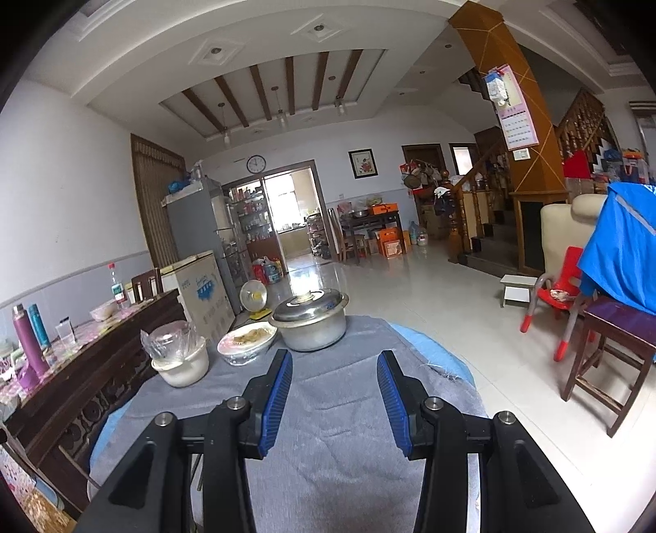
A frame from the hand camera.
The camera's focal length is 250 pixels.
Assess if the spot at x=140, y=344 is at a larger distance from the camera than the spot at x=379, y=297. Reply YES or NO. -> NO
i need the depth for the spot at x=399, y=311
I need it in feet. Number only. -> 7.0
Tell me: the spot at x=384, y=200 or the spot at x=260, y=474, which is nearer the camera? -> spot at x=260, y=474
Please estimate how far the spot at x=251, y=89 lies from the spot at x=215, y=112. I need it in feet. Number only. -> 2.2
